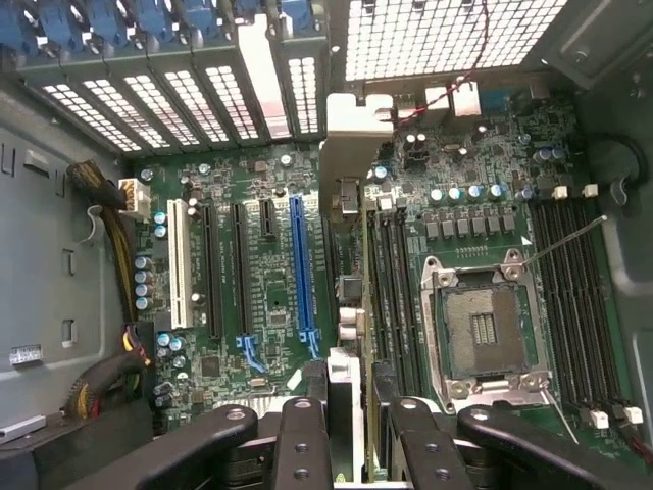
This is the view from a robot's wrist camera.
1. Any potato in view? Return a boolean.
false
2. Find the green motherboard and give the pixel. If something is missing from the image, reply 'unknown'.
[266, 307]
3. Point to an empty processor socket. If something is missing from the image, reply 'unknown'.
[480, 327]
